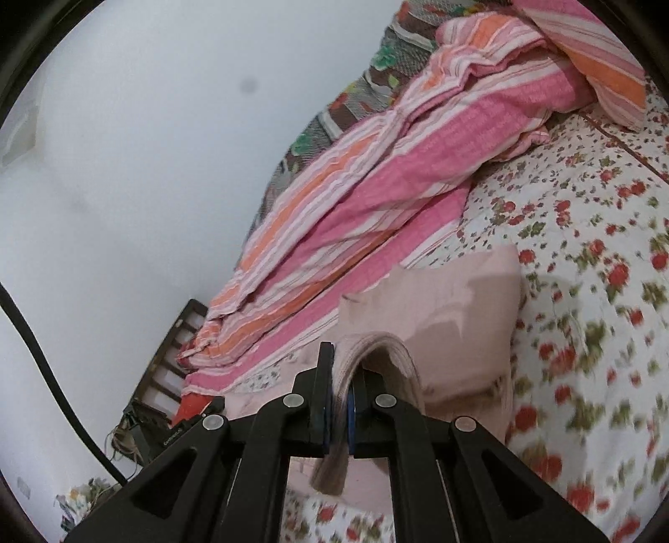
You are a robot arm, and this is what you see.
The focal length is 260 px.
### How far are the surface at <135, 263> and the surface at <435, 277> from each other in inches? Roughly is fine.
I'd say 61 inches.

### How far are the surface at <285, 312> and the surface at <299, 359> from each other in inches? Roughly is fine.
I'd say 6 inches.

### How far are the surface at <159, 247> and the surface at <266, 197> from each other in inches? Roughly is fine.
I'd say 33 inches.

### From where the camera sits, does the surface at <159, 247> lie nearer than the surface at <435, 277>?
No

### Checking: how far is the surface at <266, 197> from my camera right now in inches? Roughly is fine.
24 inches.

